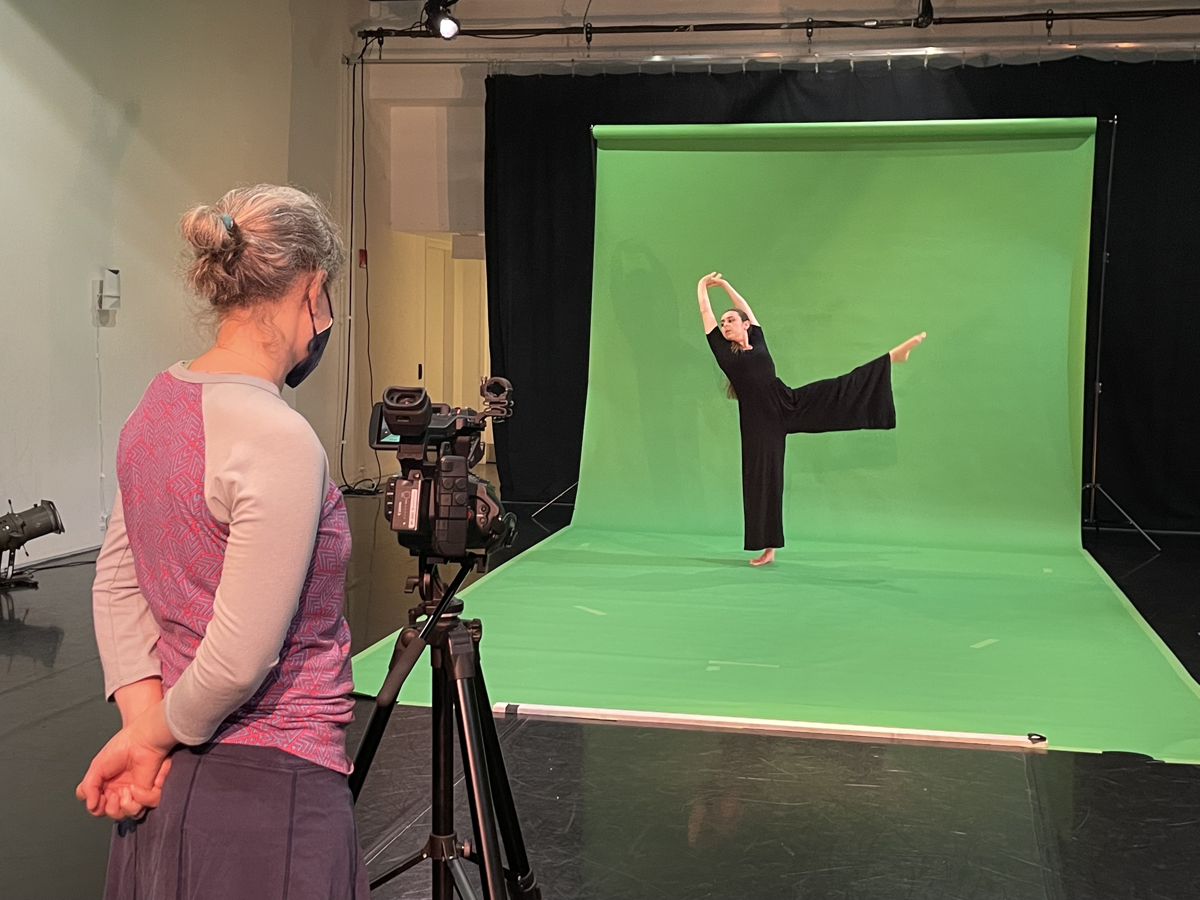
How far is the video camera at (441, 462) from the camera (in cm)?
139.9
